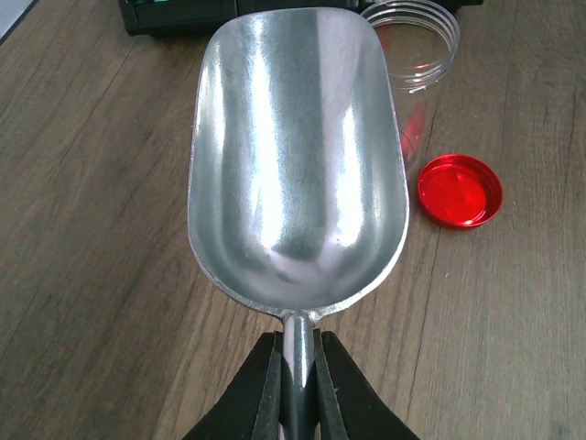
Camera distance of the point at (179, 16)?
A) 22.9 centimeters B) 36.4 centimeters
B) 36.4 centimeters
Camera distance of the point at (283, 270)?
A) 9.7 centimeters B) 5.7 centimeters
A) 9.7 centimeters
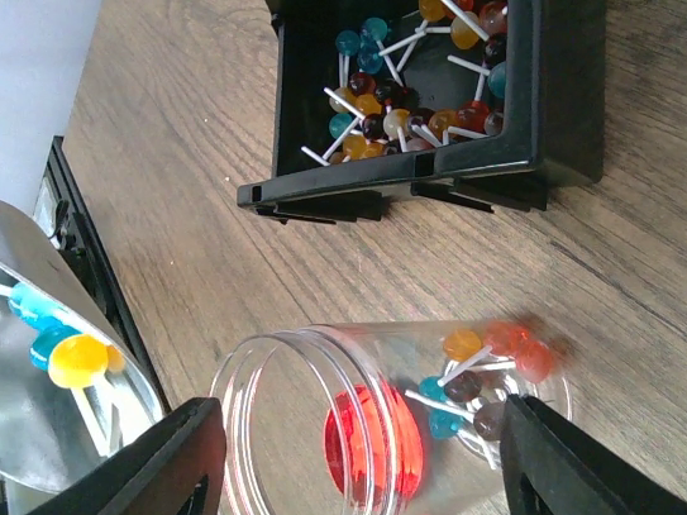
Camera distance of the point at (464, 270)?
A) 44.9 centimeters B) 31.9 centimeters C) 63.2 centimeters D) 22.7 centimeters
D) 22.7 centimeters
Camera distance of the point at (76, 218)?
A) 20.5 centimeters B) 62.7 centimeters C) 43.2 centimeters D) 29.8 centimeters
B) 62.7 centimeters
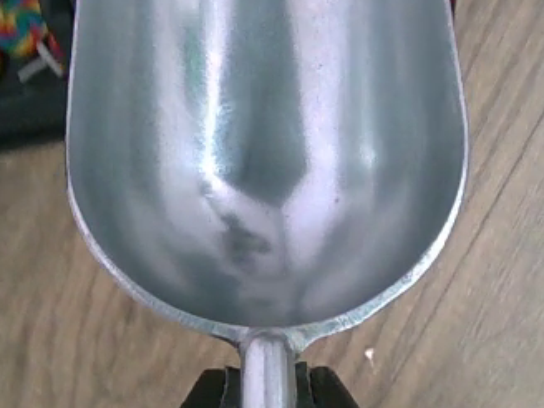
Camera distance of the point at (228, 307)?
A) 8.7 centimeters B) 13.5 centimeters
A) 8.7 centimeters
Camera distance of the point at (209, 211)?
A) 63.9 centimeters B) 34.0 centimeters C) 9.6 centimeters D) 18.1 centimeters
C) 9.6 centimeters
